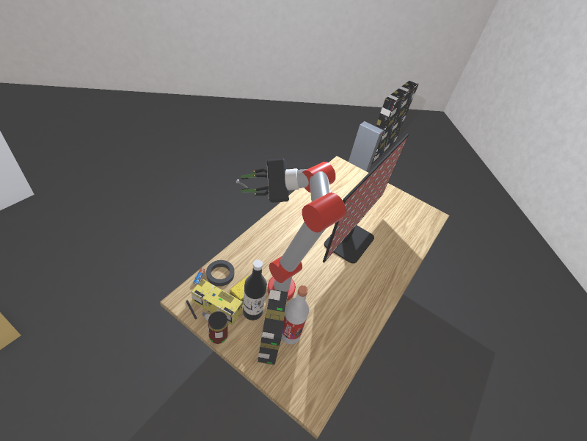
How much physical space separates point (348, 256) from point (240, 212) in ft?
4.831

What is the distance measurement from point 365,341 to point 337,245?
0.376 metres

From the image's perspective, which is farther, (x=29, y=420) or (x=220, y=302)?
(x=29, y=420)

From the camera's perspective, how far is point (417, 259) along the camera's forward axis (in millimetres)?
1614

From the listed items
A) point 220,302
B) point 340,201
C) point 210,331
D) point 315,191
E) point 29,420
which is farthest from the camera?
point 29,420

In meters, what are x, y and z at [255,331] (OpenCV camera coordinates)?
(-0.137, 0.400, 1.271)

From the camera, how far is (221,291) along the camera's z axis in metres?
1.280

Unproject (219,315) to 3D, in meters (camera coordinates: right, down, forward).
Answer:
(-0.247, 0.315, 1.163)

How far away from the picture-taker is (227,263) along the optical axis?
1427mm

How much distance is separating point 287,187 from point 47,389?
66.41 inches

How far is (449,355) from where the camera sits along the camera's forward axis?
2241 millimetres

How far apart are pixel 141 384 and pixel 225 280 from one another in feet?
3.237

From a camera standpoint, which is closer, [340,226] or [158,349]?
[340,226]

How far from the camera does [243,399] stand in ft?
6.228

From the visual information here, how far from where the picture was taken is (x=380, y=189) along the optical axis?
5.185 feet

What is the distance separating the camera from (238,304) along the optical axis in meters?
1.253

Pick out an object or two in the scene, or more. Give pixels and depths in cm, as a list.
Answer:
- box [273, 327]: 107.0 cm
- monitor [359, 208]: 140.9 cm
- bottle [295, 317]: 111.9 cm

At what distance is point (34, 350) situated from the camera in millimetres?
1923
